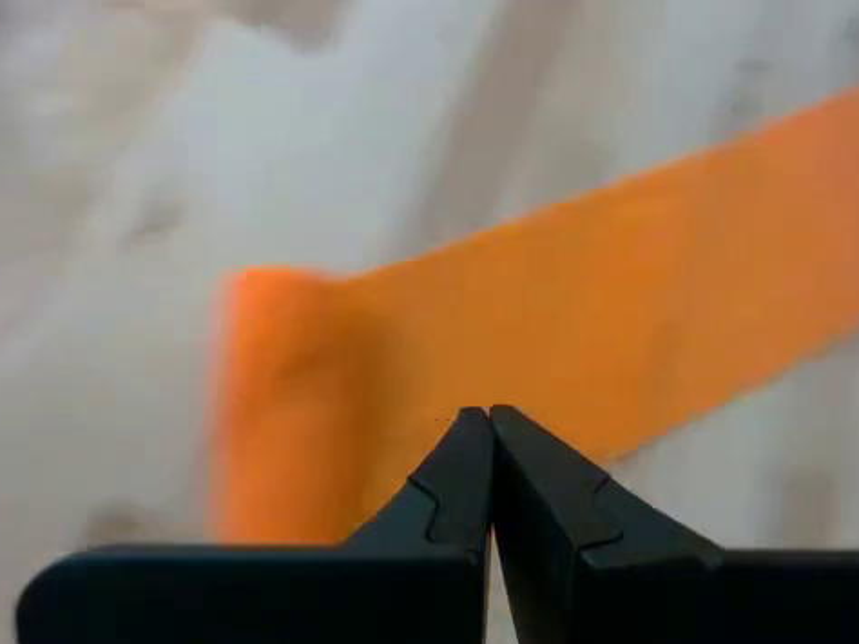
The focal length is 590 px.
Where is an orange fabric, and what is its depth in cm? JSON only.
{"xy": [618, 309], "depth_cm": 22.9}
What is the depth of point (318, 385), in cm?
20.1
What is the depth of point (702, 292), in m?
0.238
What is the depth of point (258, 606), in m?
0.034
